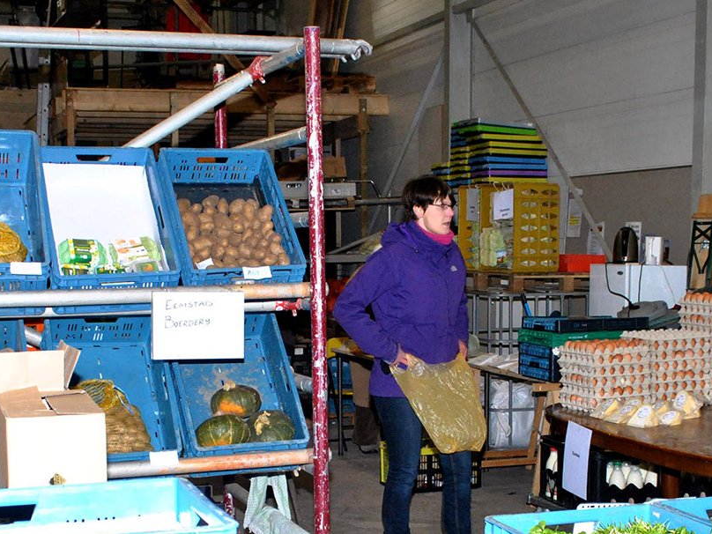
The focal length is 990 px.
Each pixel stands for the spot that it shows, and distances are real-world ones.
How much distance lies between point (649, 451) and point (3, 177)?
104 inches

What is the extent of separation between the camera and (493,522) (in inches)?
85.1

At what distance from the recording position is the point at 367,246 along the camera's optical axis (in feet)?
30.2

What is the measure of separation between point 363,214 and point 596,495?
605cm

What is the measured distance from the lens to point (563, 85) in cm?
804

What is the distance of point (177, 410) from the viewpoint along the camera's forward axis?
341 cm

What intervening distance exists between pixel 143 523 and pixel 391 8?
9280mm

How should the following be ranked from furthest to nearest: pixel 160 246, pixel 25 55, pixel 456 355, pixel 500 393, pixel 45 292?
pixel 25 55 → pixel 500 393 → pixel 456 355 → pixel 160 246 → pixel 45 292

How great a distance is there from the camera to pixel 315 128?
3141 mm

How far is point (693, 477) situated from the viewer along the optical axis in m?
4.38

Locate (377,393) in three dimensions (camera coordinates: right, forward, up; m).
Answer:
(0.09, 4.15, -0.53)

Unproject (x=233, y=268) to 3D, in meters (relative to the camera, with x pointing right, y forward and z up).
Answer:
(-0.42, 3.33, 0.00)

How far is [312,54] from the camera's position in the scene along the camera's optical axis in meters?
3.09

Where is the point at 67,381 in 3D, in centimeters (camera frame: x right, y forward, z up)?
(-83, 278, -33)

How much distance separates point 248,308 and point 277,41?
2.98 feet

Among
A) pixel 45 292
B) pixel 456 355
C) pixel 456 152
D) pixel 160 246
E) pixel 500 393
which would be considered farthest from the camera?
pixel 456 152

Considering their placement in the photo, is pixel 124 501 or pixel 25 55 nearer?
pixel 124 501

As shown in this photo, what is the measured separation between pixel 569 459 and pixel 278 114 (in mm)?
5780

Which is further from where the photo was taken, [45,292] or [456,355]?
[456,355]

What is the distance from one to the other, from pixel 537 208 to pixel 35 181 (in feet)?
16.6

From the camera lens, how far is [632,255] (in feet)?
21.7

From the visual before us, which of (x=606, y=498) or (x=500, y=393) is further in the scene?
(x=500, y=393)

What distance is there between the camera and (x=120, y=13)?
13.4m
